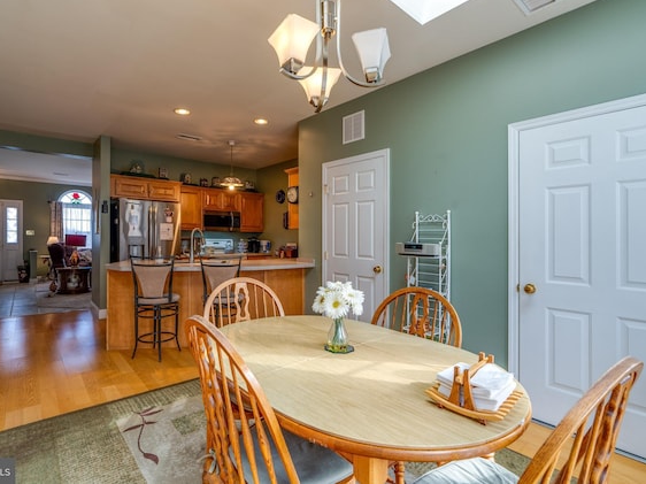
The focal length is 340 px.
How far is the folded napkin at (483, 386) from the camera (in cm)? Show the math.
Opposite edges: (436, 384), (516, 386)
Actual size ≈ 23.1 cm
Size in the image = √((516 − 436)² + (386 − 384)²) = 80 px
Depth = focal length × actual size / size in the image = 340 × 23.1 / 80 = 98.2 cm
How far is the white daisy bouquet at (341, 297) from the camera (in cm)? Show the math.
Opposite edges: (313, 300), (364, 300)
Actual size ≈ 21.7 cm
Size in the image = 364 − 313 = 51 px
Depth = focal length × actual size / size in the image = 340 × 21.7 / 51 = 144.7 cm
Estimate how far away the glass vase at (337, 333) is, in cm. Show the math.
Opposite edges: (339, 318), (339, 353)
Actual size ≈ 15.6 cm
Size in the image = 353 − 318 = 35 px
Depth = focal length × actual size / size in the image = 340 × 15.6 / 35 = 151.5 cm
